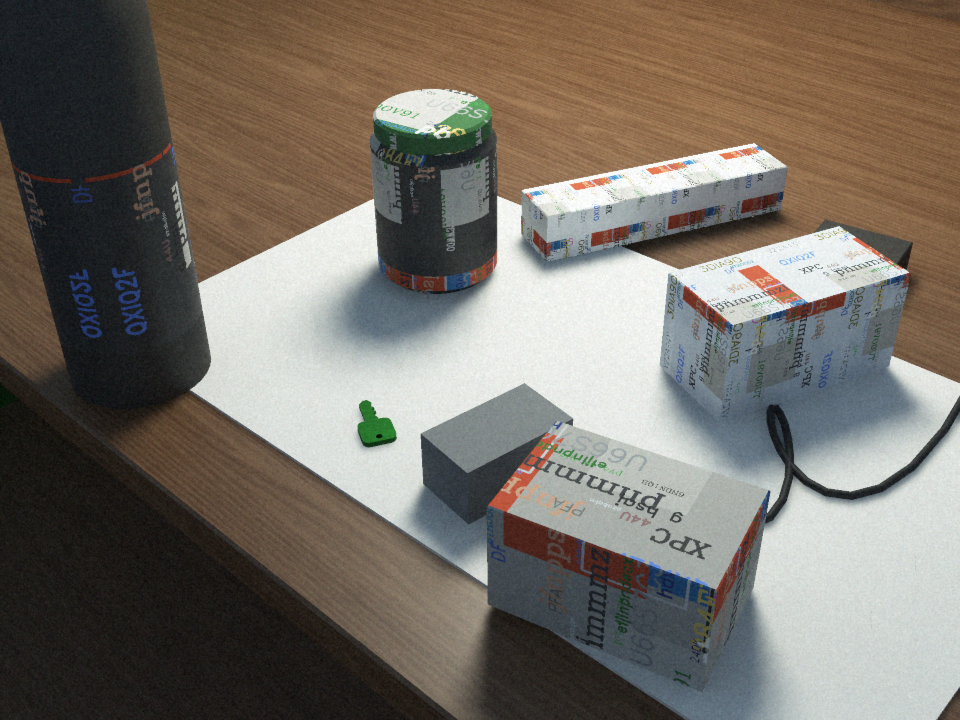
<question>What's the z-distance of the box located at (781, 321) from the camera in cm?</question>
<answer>66.3</answer>
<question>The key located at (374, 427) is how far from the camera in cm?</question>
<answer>68.3</answer>
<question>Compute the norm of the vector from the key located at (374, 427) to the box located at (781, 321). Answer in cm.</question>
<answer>24.4</answer>
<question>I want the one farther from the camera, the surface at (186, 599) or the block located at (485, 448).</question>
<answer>surface at (186, 599)</answer>
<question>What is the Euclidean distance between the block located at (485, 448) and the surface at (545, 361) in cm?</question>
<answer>14.1</answer>
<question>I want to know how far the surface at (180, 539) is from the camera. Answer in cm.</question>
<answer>186.6</answer>
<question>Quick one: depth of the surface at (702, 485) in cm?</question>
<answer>54.4</answer>
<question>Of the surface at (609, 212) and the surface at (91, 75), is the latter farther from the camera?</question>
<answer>no</answer>
